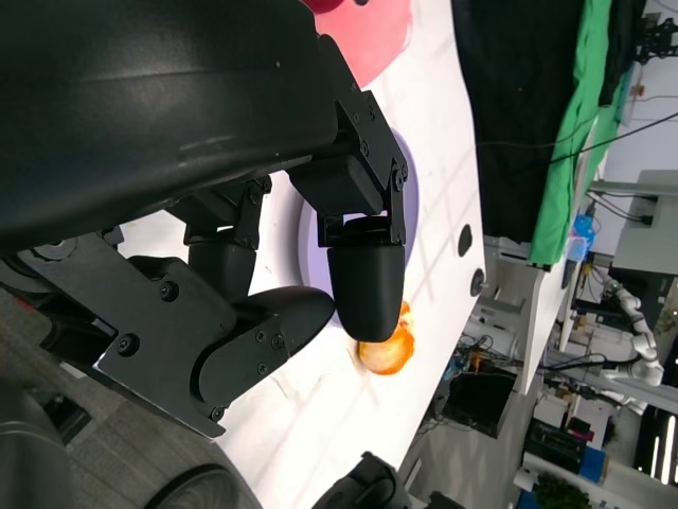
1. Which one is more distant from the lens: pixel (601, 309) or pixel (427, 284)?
pixel (601, 309)
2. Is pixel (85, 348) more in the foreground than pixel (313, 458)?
yep
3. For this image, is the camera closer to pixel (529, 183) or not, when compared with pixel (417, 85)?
nope
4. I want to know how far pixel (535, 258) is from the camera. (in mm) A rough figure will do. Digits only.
1048
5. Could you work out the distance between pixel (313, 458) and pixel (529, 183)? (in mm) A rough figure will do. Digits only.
768
